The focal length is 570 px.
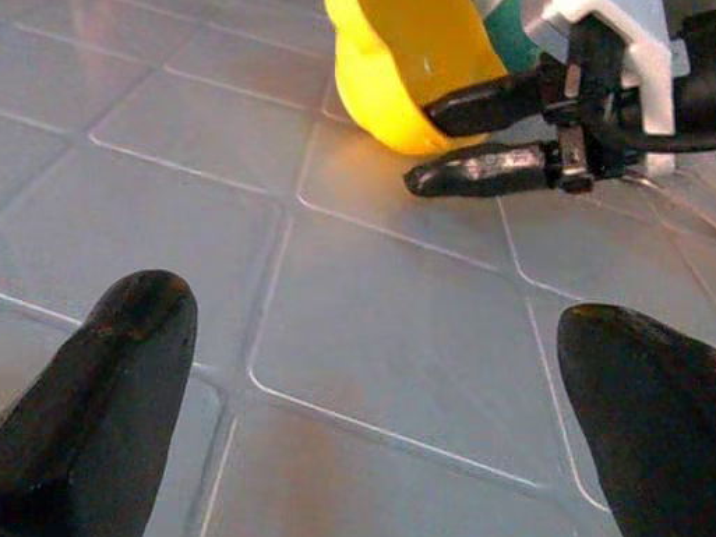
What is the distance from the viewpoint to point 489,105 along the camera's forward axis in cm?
27.3

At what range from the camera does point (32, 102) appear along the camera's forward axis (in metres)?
0.276

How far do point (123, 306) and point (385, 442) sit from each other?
0.342 ft

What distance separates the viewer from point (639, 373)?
0.079m

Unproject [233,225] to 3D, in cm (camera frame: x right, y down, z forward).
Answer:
(-5.1, -1.8, 23.4)

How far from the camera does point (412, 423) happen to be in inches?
6.85

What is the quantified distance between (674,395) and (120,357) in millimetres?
70

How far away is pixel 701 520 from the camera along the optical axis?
0.067m

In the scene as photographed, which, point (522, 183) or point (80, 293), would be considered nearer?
point (80, 293)

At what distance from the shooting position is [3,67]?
29.8 centimetres

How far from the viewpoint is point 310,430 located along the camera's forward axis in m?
0.163

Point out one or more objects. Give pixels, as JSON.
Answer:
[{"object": "bowl", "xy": [405, 53]}]

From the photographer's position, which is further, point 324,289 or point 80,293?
point 324,289

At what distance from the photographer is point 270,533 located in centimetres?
13.6

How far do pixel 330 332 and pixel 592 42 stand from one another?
0.455 feet

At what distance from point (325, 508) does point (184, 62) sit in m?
0.303

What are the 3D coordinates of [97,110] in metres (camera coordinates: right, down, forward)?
(-0.132, -0.080, 0.283)

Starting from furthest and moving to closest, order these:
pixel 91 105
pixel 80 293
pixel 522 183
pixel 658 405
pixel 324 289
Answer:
1. pixel 91 105
2. pixel 522 183
3. pixel 324 289
4. pixel 80 293
5. pixel 658 405
